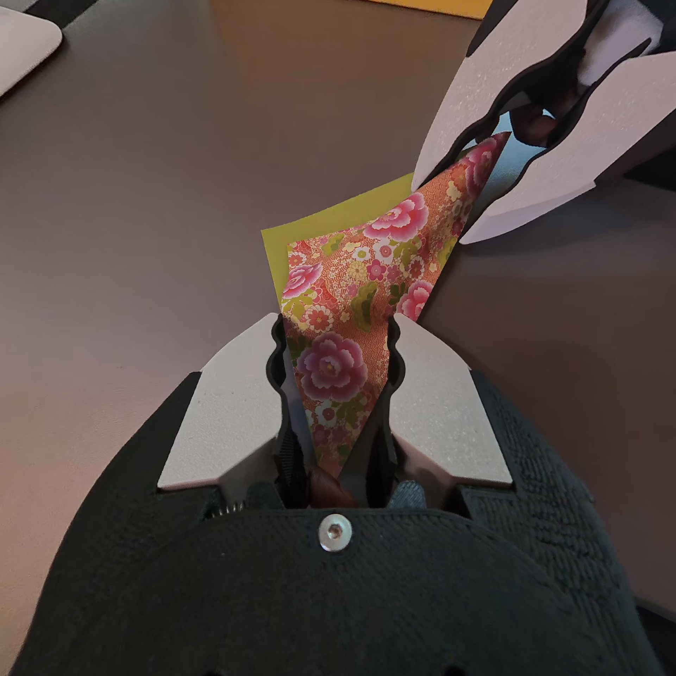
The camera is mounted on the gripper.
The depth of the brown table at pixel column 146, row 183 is 18.8 cm.
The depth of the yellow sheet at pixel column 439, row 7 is 24.0 cm.
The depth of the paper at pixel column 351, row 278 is 13.3 cm.
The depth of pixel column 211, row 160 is 19.4 cm.
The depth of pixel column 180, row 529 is 5.3 cm.
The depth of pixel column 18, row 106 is 21.0 cm.
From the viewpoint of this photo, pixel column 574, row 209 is 18.0 cm away.
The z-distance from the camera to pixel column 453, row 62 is 22.5 cm.
